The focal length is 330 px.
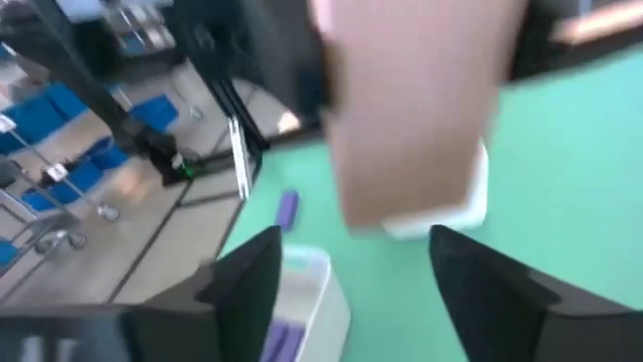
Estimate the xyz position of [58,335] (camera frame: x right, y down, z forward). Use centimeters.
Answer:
(-2.9, 1.7, 3.5)

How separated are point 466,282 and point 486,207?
29.9 centimetres

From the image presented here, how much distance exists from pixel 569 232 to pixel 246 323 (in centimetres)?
34.9

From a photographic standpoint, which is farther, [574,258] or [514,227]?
[514,227]

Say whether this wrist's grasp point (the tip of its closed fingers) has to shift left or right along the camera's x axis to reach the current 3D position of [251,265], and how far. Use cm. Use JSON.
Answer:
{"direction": "left", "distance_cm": 2.7}

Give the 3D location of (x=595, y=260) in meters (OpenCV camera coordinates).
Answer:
(0.239, 0.069, 0.282)

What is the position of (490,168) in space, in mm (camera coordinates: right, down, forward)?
(212, -18, 410)

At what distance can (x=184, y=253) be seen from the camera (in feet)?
6.448

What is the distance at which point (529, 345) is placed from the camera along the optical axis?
0.200ft

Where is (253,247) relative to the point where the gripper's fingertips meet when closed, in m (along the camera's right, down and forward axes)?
(-0.029, -0.001, -0.024)

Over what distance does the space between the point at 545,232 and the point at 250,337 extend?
0.341 m

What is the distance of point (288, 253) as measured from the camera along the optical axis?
33.5 centimetres

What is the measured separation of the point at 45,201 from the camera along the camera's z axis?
8.514ft

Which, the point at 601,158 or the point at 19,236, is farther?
the point at 19,236

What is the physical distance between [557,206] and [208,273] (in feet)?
1.235

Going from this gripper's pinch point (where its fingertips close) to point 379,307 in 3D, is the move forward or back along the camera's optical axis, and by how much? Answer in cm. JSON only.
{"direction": "forward", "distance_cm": 22.3}

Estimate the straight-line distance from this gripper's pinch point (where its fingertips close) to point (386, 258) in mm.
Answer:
279

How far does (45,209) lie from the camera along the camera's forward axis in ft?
8.670

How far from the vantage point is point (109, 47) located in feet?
0.382

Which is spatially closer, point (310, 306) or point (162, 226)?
point (310, 306)

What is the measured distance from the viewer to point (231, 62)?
105 millimetres

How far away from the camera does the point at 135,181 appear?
325.6cm

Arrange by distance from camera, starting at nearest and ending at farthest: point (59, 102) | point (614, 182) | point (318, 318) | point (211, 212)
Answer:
point (318, 318), point (614, 182), point (211, 212), point (59, 102)

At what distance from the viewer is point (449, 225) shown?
0.357 meters

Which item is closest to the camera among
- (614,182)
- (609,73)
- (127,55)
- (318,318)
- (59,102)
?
(127,55)

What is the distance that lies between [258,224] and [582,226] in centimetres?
40.8

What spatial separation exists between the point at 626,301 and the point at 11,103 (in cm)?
338.6
